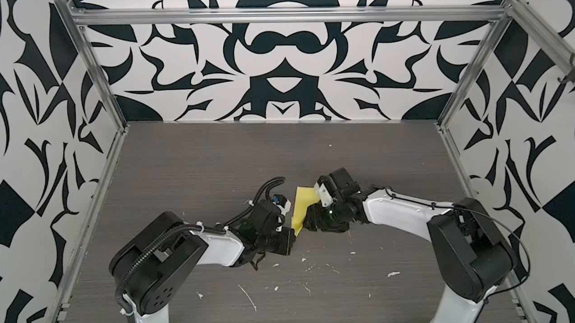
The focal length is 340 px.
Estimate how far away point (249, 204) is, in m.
0.768
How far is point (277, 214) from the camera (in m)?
0.774
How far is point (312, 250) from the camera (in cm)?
93.3
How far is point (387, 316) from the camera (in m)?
0.825
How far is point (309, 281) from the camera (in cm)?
88.0
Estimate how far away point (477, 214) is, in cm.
51.6
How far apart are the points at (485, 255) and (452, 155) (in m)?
0.795
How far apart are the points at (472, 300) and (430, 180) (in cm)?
63.6
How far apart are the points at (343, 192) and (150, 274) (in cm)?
45.7
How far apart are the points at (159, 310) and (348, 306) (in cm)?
48.5
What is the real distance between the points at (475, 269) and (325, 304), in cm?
44.1
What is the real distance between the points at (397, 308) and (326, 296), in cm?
17.6
